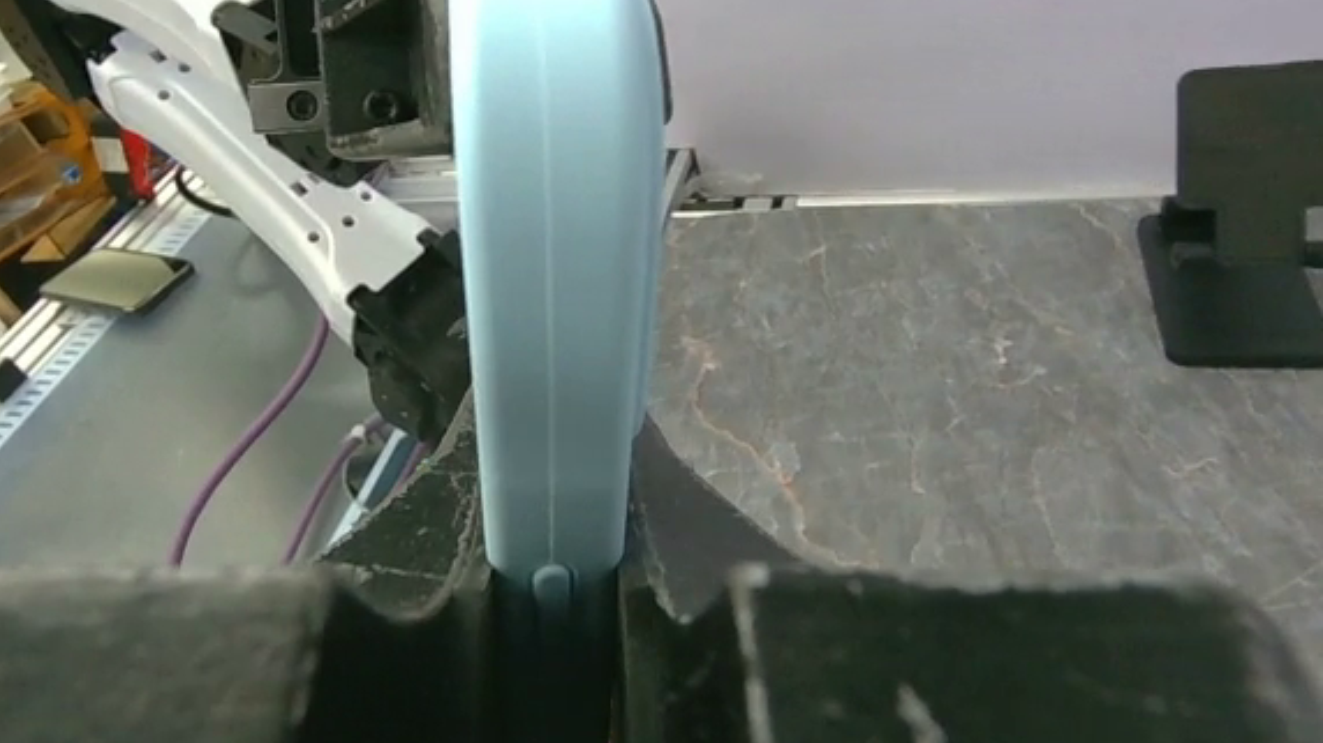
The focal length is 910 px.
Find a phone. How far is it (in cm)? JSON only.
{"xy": [112, 278], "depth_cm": 80.9}
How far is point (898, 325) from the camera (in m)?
0.534
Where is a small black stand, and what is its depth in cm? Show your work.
Pixel: (1227, 255)
Opposite edges: (1230, 70), (1230, 366)
Apparent size = 366 − 70 = 296 px
True size ≈ 14.5 cm
Distance = focal length × true size ÷ apparent size = 910 × 14.5 ÷ 296 = 44.6 cm
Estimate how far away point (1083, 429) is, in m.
0.449
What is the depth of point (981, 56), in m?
0.606
